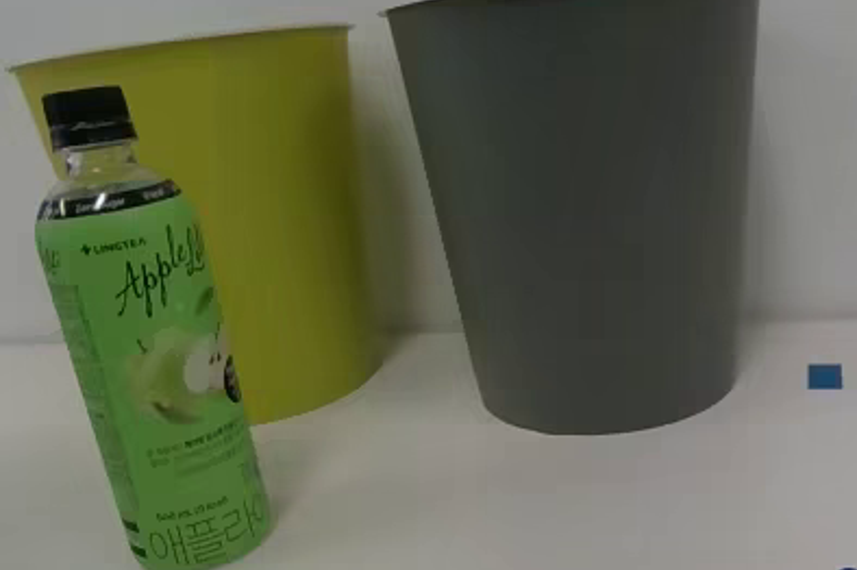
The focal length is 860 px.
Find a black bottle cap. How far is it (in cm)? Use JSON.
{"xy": [103, 116], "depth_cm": 32.9}
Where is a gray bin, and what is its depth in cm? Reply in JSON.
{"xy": [588, 188], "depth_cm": 41.3}
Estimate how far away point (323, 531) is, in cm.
40.4
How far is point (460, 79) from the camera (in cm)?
40.5
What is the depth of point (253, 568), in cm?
38.0
